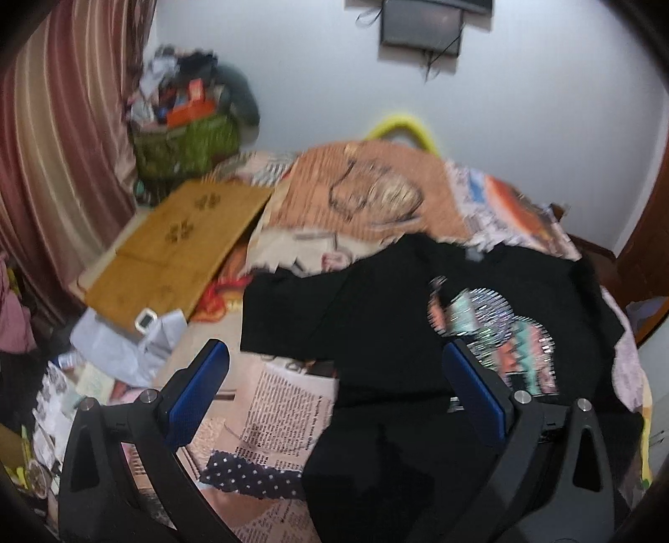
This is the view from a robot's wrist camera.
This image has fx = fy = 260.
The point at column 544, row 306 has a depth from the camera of 278 mm.
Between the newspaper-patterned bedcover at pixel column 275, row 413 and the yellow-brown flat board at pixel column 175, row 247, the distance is 447 mm.
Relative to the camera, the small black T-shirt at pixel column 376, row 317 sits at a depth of 284 mm.
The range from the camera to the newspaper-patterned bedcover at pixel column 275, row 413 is 226 mm.
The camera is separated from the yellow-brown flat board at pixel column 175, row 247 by 494 mm.
